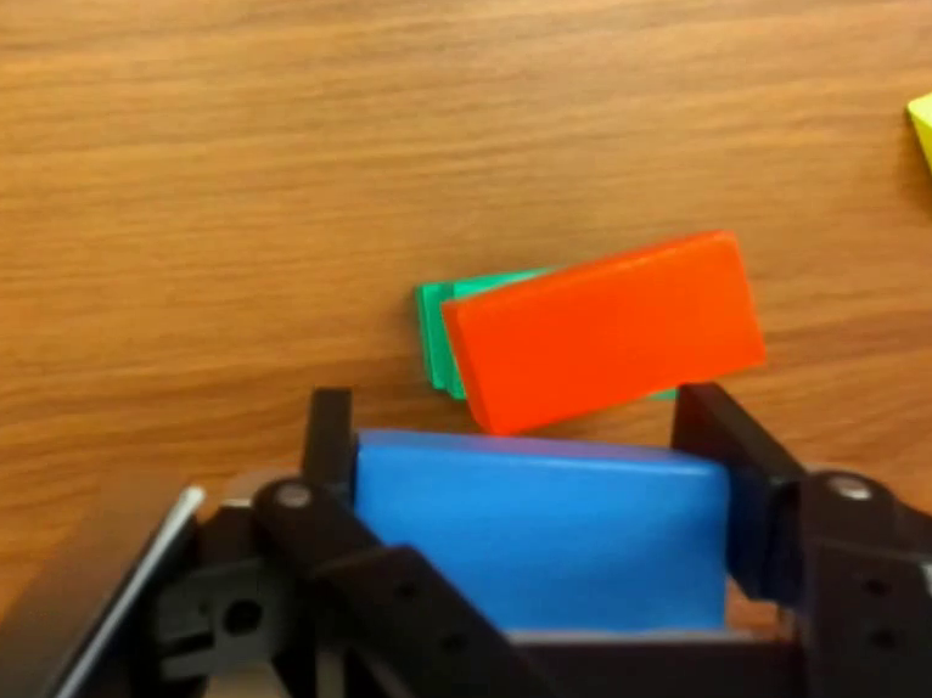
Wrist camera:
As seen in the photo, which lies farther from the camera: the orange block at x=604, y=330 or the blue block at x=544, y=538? The orange block
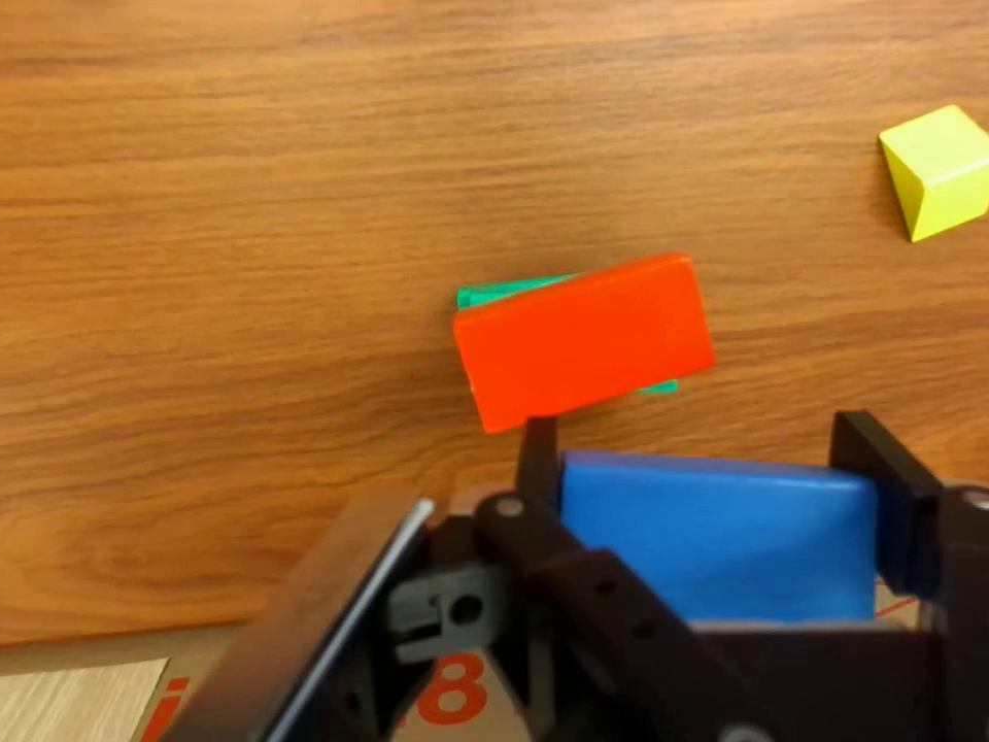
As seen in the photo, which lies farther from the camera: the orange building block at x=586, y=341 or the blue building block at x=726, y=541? The orange building block
